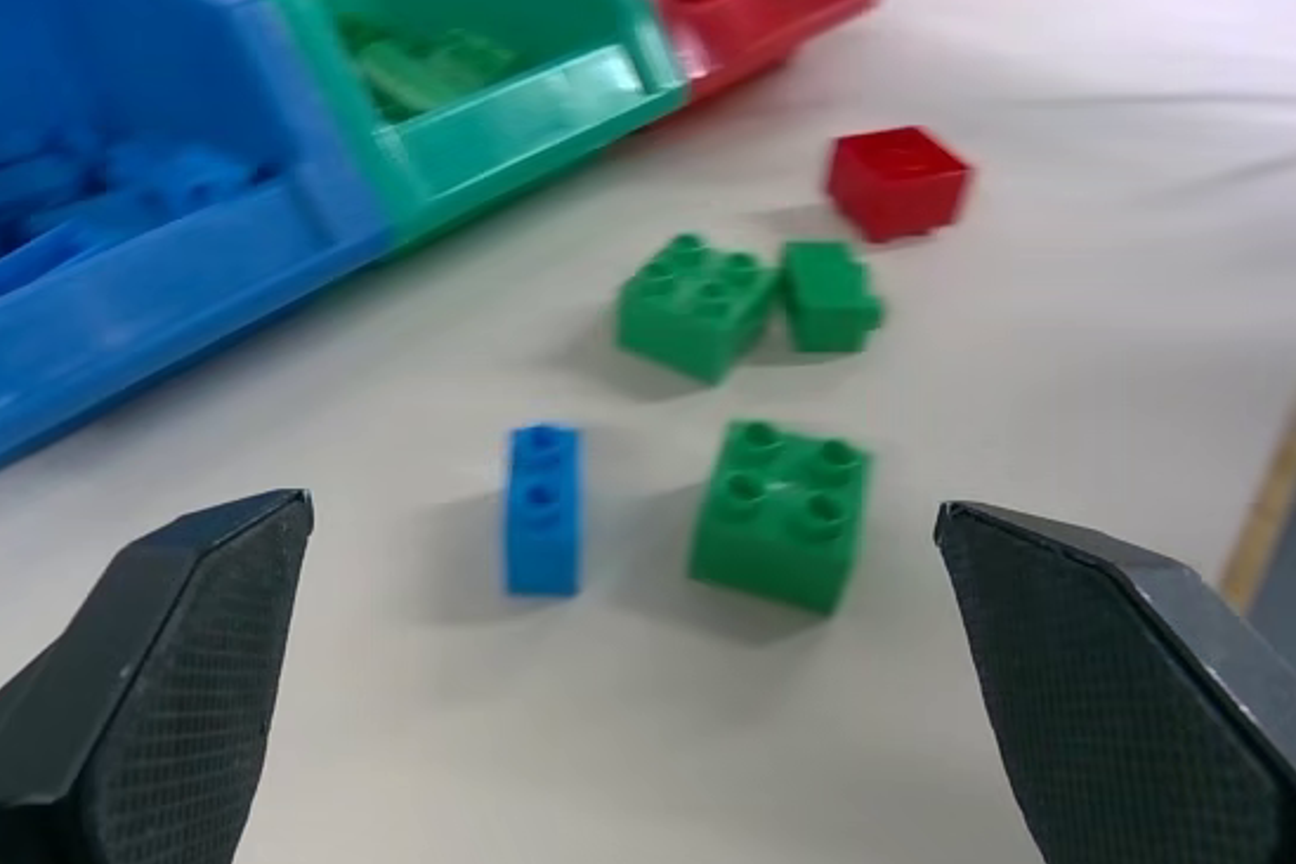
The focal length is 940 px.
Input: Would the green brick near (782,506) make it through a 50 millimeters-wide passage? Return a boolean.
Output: True
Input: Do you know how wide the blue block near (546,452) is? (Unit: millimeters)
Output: 15 millimeters.
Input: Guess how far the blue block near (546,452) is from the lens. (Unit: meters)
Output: 0.195 meters.
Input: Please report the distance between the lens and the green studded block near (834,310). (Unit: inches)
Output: 9.5 inches.
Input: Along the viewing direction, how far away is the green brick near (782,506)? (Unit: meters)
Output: 0.185 meters.
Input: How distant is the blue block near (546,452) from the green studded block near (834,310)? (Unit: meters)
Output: 0.095 meters.
